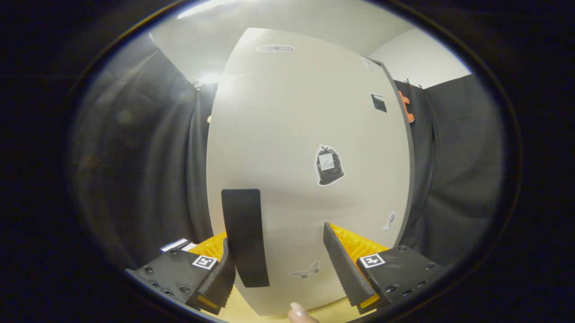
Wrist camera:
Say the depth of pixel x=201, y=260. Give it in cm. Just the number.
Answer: 6
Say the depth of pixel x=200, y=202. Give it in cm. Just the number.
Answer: 66
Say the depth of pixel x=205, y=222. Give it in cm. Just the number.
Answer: 65
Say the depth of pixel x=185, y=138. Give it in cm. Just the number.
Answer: 69
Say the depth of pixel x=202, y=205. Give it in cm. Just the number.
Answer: 66
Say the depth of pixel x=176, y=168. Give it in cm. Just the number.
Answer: 63
